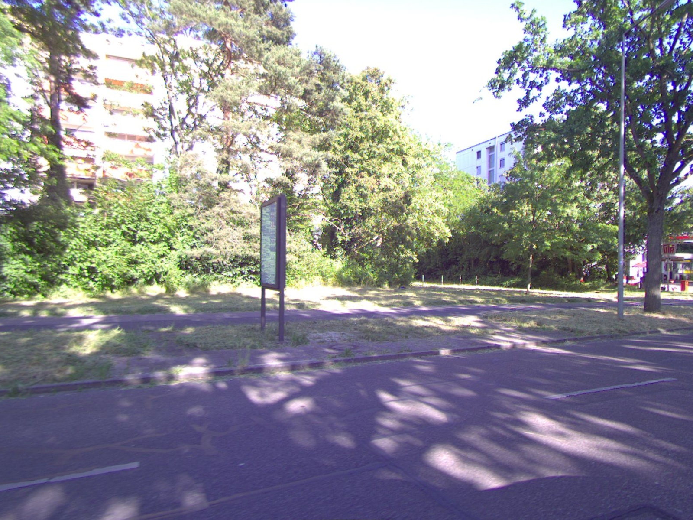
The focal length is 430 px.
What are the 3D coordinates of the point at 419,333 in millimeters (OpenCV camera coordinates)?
(1743, 1691, 10236)

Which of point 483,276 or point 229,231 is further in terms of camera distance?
point 483,276

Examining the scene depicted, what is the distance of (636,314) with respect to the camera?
43.3 feet

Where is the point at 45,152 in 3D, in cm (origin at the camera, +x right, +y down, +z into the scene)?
(-1121, -385, 1587)

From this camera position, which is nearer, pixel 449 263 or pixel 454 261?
pixel 449 263

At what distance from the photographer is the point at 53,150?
16.1 m

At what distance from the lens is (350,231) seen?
100 feet

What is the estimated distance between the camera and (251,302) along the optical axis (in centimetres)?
1494

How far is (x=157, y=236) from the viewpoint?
1926 centimetres

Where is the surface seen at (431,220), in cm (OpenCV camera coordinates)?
(703, -314, 3538)

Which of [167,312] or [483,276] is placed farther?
[483,276]

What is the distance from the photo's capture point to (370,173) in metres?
31.0

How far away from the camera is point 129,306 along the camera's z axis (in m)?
13.0

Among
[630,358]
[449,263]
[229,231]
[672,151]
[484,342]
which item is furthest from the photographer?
[449,263]

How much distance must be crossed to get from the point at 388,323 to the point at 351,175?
1972 cm

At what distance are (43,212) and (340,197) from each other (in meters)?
14.8

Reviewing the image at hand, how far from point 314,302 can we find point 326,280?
29.1 feet

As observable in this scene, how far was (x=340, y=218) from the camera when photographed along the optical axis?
30.3m

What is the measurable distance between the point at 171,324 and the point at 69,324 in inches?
89.4

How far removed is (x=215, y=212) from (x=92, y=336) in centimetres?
1157

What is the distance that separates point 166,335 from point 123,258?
36.7ft

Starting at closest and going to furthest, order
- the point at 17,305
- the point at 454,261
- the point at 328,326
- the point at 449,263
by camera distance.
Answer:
the point at 328,326 < the point at 17,305 < the point at 449,263 < the point at 454,261

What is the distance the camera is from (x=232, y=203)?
19.9 m
